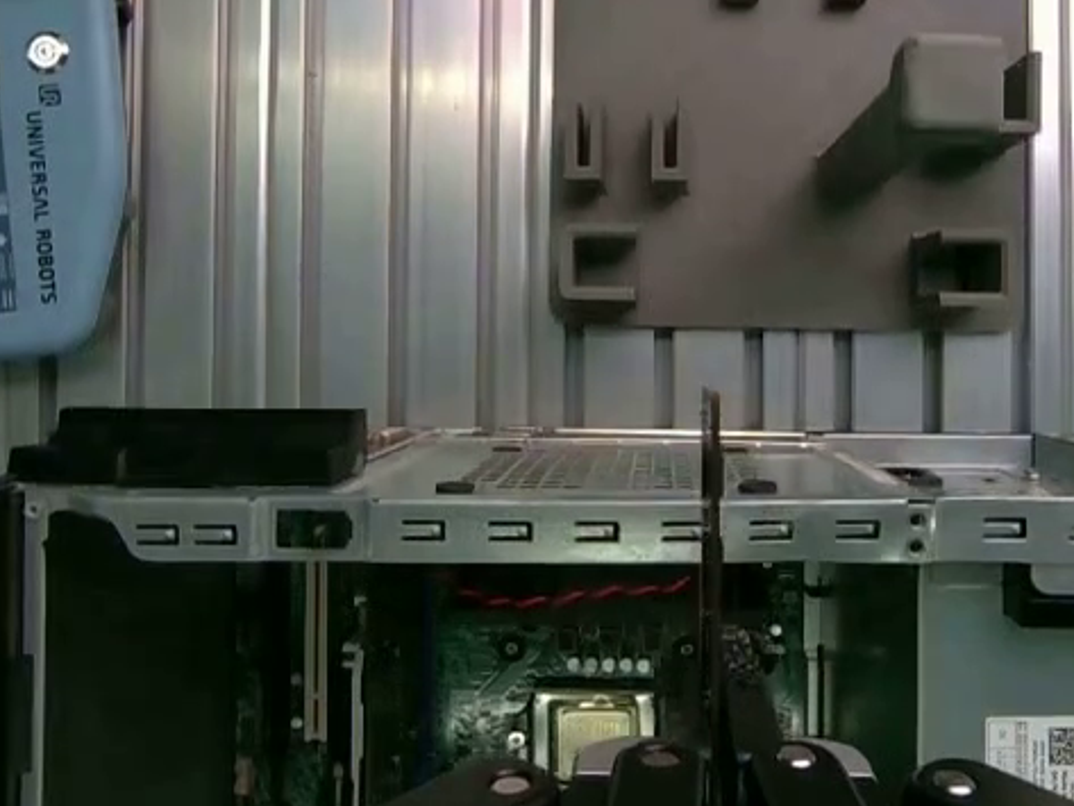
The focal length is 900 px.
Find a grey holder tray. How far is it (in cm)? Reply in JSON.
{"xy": [798, 80], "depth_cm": 39.3}
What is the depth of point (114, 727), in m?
0.278
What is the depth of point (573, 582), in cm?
37.8
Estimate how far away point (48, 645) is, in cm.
23.6
